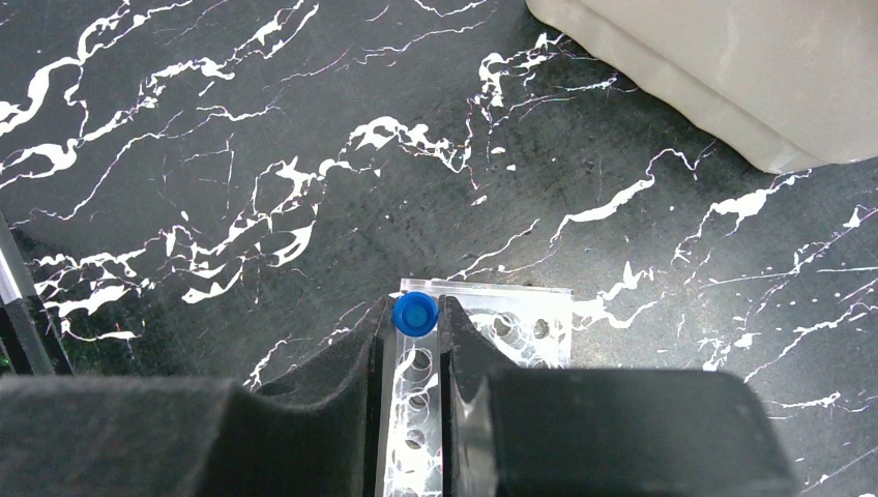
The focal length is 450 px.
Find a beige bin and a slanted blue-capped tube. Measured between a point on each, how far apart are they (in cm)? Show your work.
Beige bin: at (760, 66), depth ≈ 16.3 cm
Slanted blue-capped tube: at (415, 310), depth ≈ 13.6 cm
Gap across the image ≈ 15.2 cm
Depth gap = 16.3 - 13.6 = 2.7 cm
Total distance = sqrt(gap across the image^2 + depth gap^2) = sqrt(15.2^2 + 2.7^2) = 15.4 cm
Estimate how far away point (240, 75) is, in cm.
25.4
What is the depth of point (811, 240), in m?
0.22
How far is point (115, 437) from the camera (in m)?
0.03
